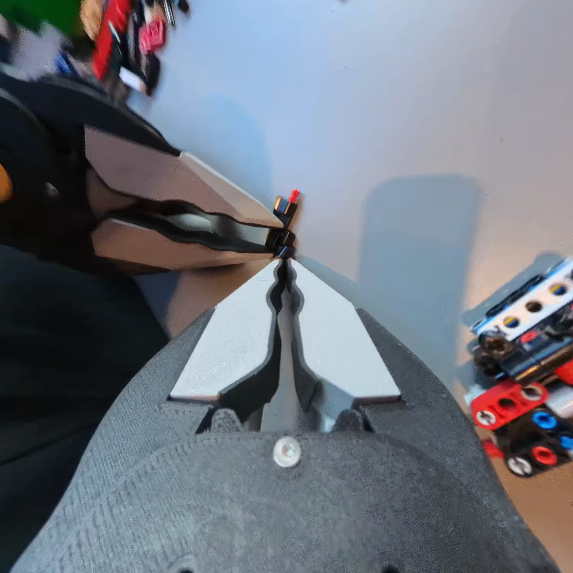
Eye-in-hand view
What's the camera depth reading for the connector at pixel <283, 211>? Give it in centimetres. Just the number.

14.8

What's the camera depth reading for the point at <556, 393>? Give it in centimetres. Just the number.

7.5

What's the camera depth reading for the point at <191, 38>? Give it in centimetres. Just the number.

19.0

